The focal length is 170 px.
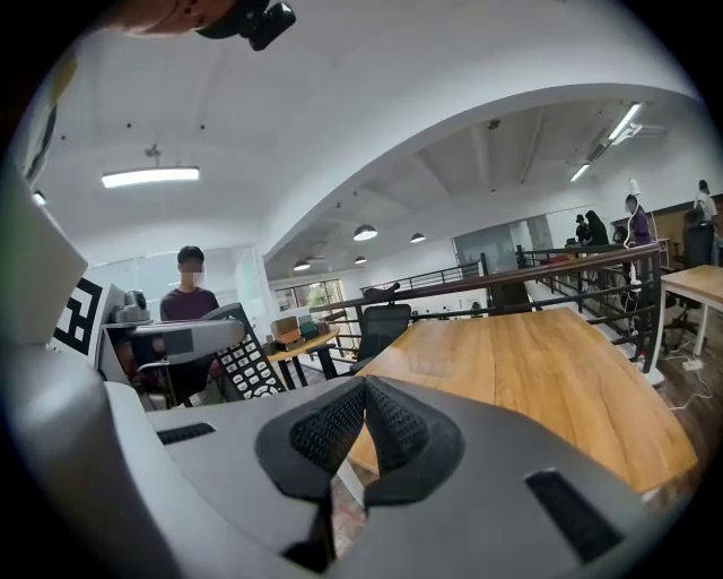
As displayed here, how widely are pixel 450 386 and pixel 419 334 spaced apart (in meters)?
0.550

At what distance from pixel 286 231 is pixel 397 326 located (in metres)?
2.221

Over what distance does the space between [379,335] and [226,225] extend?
3.440 m

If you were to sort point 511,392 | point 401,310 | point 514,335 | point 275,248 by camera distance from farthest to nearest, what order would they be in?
1. point 275,248
2. point 401,310
3. point 514,335
4. point 511,392

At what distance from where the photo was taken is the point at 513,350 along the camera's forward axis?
546 millimetres

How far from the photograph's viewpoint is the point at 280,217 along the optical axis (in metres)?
2.535

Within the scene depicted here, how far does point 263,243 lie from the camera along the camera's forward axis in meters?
3.128

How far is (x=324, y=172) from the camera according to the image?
1.765 m

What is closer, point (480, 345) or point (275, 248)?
point (480, 345)

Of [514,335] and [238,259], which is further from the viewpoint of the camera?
[238,259]

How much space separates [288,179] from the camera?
88.93 inches

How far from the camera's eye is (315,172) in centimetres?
186.6

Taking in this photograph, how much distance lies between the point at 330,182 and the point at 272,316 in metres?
2.666

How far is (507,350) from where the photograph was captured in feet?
1.848

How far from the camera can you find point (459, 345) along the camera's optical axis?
751 millimetres

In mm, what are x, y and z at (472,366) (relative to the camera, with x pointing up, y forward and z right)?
(-291, 557, 414)

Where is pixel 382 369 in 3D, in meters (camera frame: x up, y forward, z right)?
(-0.360, 0.740, 0.084)

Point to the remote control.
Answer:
(245, 365)
